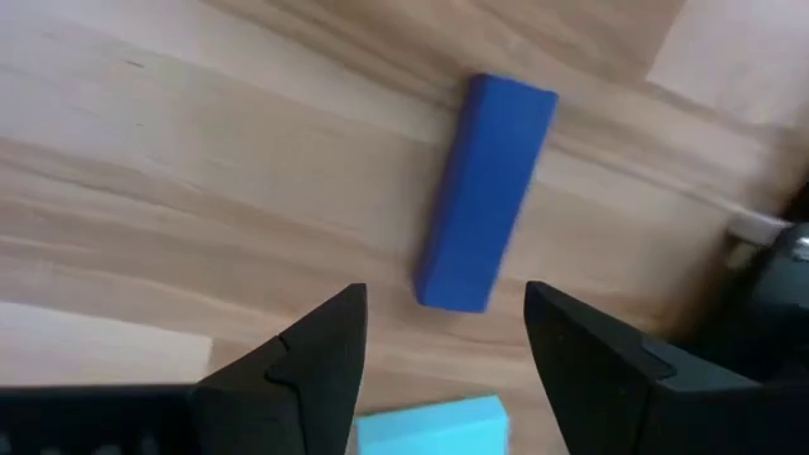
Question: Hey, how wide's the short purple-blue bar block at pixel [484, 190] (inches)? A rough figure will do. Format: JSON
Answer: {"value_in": 1}

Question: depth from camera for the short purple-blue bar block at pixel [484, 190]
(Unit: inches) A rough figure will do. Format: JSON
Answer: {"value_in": 5}

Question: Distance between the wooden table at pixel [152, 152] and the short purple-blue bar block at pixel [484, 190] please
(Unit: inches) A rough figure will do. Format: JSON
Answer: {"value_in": 4}

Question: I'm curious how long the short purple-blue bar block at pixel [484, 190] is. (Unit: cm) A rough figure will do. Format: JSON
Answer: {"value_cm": 8}

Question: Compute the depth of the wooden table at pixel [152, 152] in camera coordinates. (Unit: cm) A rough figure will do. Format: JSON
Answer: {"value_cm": 12}

